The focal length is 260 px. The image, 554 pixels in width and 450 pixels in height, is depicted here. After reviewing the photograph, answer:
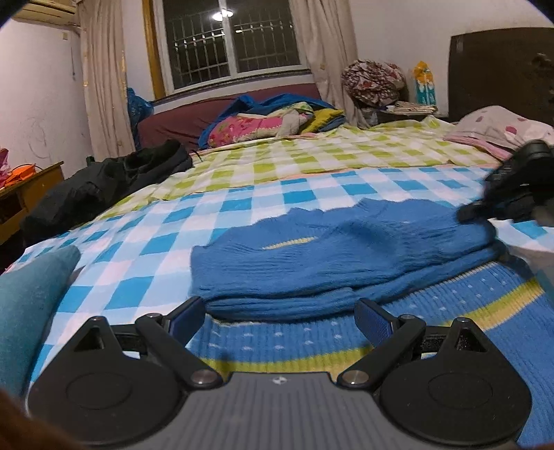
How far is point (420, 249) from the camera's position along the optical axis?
211mm

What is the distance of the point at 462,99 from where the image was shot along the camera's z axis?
1.026 m

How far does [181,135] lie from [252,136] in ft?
2.442

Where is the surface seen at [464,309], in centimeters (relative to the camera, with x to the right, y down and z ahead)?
(14.9, 5.5, 16.4)

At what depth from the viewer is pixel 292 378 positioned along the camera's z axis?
0.060 metres

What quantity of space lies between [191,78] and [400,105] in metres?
1.838

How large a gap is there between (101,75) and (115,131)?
0.584 meters

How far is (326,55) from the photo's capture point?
1682 mm

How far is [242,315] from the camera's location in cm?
19.5

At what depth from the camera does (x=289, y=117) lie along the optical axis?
5.228ft

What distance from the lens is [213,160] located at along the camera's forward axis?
915mm

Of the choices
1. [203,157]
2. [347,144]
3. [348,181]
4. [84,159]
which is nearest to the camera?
[348,181]

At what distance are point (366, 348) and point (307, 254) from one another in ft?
0.352

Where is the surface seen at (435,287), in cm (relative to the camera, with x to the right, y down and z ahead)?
(13.5, 4.0, 19.2)

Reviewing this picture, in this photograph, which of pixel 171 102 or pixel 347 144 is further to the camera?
pixel 171 102

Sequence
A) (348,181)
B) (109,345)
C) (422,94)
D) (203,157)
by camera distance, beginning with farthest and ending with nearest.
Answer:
(422,94)
(203,157)
(348,181)
(109,345)

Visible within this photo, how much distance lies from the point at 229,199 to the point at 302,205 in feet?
0.498

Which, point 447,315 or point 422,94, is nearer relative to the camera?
point 447,315

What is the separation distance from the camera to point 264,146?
1.023 m

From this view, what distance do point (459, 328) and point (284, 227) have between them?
0.262 metres

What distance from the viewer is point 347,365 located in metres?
0.153

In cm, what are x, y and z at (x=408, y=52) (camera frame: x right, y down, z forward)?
(104.1, -151.5, 145.7)

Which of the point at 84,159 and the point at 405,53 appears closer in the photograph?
the point at 405,53
